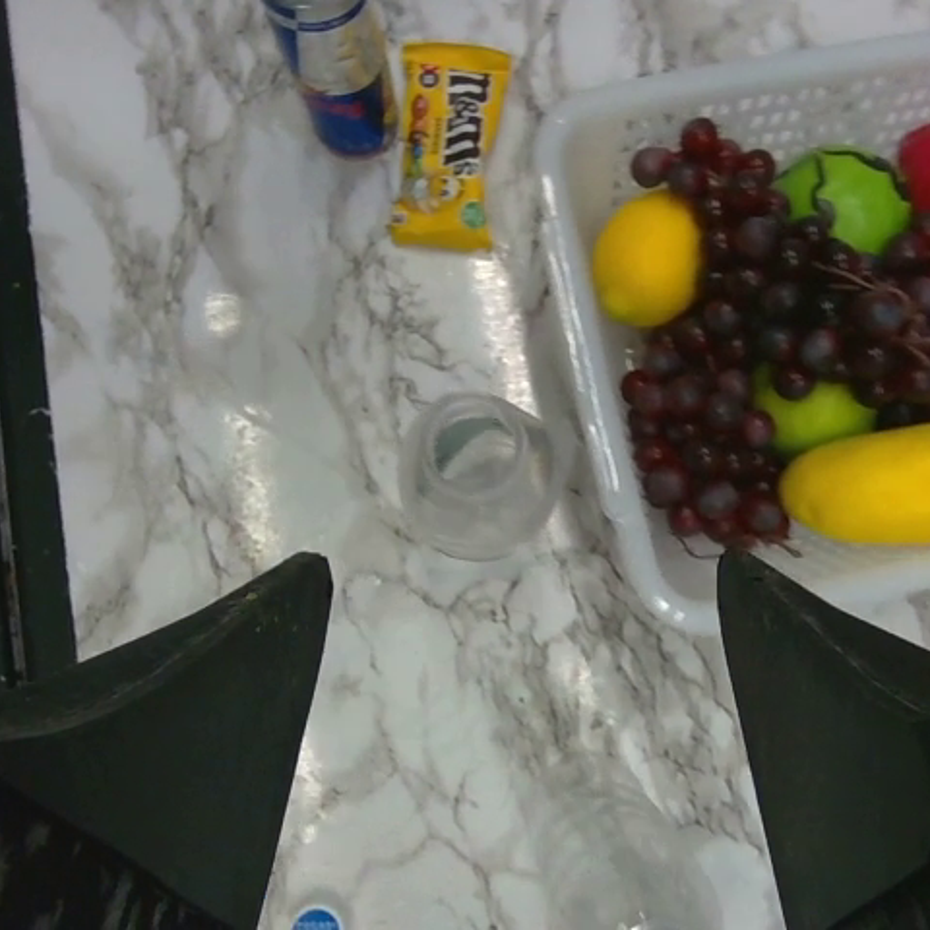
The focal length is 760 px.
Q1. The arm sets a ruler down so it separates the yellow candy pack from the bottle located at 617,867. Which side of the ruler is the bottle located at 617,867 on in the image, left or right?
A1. right

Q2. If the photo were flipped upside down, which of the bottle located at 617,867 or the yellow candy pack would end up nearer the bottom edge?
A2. the yellow candy pack

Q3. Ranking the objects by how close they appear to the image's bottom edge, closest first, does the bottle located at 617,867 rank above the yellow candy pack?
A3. yes

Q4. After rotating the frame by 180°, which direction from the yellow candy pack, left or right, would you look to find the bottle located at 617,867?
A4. left

